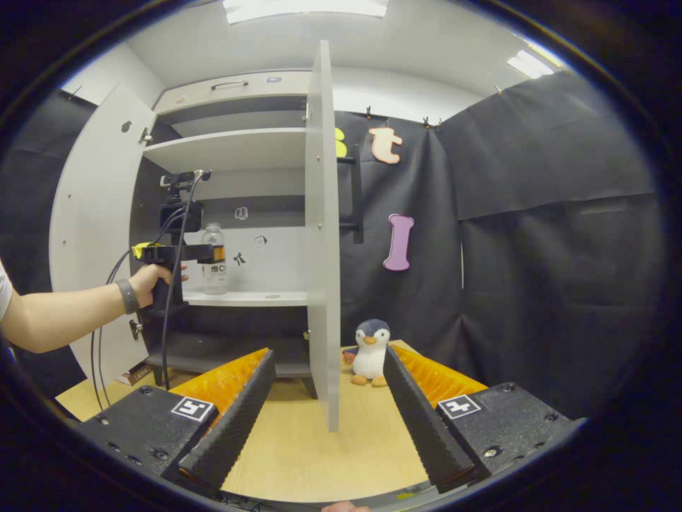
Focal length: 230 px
Next: the plush penguin at 371,353 or the spot at pixel 248,131, which is closer to the camera?
the spot at pixel 248,131
The spot at pixel 192,262 and the spot at pixel 378,178: how much farther off is the second one (millimetres)?
380 mm
Which object lies further away from the lens, the spot at pixel 138,200 or the spot at pixel 386,97?
the spot at pixel 386,97
The spot at pixel 413,214 is it farther from camera than the spot at pixel 167,129?
yep
How far is the plush penguin at 371,353 located from the spot at pixel 386,97 (millimetres)?
1679 mm
Checking: how far is the spot at pixel 248,131 from the spot at pixel 378,178 (millimetres)?
763 mm
